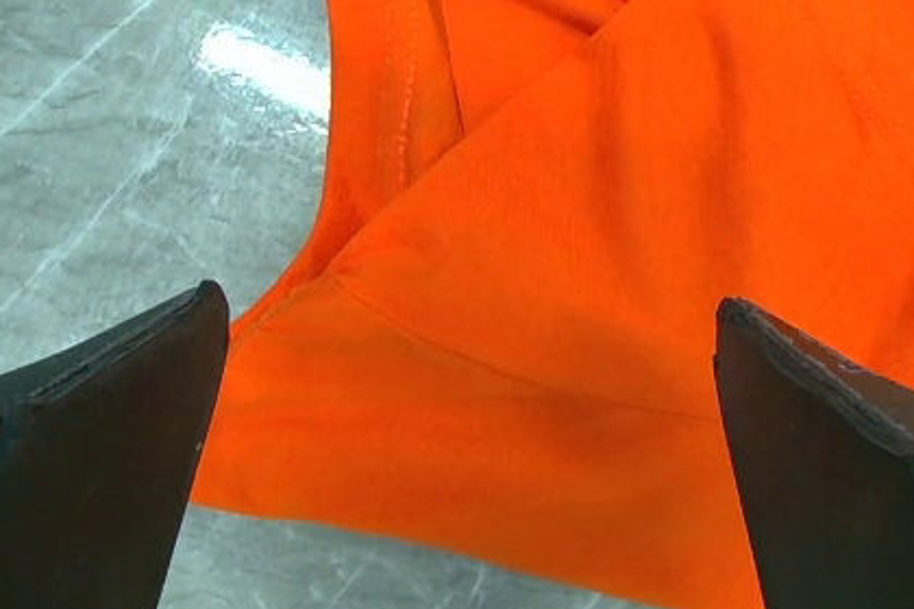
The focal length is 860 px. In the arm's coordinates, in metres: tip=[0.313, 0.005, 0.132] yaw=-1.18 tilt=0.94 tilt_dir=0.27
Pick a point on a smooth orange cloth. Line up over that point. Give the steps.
Smooth orange cloth: pixel (632, 98)
Spot straight below the gripper: (428, 290)
Offset right in the picture ≈ 0.062 m
Offset up in the picture ≈ 0.059 m
Picture right, in the arm's axes = (cos(yaw), sin(yaw)) = (cos(-1.18), sin(-1.18)) = (0.381, -0.925)
Picture up, in the arm's axes = (-sin(yaw), cos(yaw)) = (0.925, 0.381)
Move = offset right × picture right + offset up × picture up = 0.062 × (0.381, -0.925) + 0.059 × (0.925, 0.381) = (0.078, -0.035) m
New position = tip + move = (0.313, 0.005) + (0.078, -0.035) = (0.391, -0.030) m
Length of the move = √(0.078² + (-0.035)²) = 0.085 m
Lined up before the move (within 0.02 m)? 0.085 ≥ 0.02, so no
